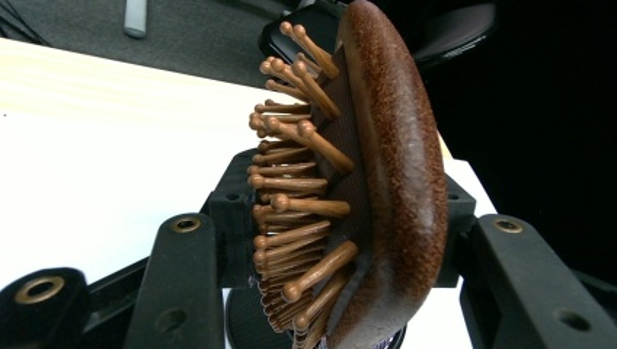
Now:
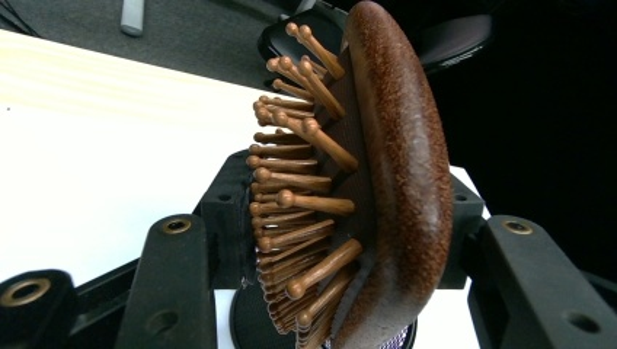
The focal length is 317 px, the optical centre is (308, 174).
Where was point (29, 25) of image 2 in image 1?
[35, 31]
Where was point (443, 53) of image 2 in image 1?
[445, 44]
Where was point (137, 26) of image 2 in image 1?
[140, 28]
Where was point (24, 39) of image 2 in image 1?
[23, 47]
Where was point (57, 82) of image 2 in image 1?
[54, 87]
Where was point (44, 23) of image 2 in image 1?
[49, 29]
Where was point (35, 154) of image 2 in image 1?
[32, 160]
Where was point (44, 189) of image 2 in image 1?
[41, 194]
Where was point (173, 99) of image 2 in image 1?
[170, 100]
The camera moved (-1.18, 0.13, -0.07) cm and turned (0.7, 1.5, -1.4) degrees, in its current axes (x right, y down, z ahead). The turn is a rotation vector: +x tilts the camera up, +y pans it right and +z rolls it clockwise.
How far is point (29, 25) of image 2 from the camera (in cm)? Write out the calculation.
Match in image 1: (35, 31)
Lens distortion: small
Corrected for the turn = (35, 31) rotated by (-0.7, -1.5, 1.4) degrees = (25, 26)
Parallax in x = 25 - 29 = -4 px, too small to triangulate
Depth by eye ≈ 99.9 cm
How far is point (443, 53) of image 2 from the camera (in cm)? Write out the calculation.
Match in image 1: (445, 44)
Lens distortion: small
Corrected for the turn = (445, 44) rotated by (-0.7, -1.5, 1.4) degrees = (438, 53)
Parallax in x = 438 - 443 = -5 px, too small to triangulate
Depth by eye ≈ 69.2 cm
